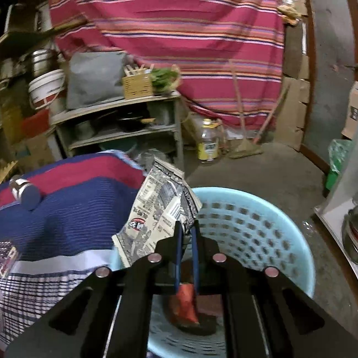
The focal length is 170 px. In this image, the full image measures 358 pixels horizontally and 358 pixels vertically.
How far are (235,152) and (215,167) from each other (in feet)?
0.85

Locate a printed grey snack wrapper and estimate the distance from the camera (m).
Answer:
(157, 212), 0.152 m

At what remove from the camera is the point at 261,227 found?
0.816 feet

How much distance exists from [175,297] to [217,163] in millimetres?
1112

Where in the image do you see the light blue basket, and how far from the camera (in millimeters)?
(254, 220), 256 millimeters

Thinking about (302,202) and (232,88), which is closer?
(302,202)

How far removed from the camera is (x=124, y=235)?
179 mm

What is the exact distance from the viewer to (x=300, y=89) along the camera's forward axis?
1.10m

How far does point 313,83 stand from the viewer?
3.084 feet

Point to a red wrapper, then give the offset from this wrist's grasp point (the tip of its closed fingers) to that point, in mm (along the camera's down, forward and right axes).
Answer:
(185, 302), offset (181, 113, 3)

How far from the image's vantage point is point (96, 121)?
979mm

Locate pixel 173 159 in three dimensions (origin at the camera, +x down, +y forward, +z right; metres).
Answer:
(-0.142, 1.224, -0.037)

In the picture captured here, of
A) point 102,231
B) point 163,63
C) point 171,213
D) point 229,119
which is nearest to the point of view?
point 171,213

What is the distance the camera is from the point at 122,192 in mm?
321

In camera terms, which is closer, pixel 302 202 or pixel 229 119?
pixel 302 202

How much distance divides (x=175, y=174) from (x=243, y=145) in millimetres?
1337

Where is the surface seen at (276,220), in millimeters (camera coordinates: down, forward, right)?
(62, 222, 147)

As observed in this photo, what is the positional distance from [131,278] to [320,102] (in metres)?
1.65

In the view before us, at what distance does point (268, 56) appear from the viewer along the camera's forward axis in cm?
102.3

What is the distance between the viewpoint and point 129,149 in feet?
3.72
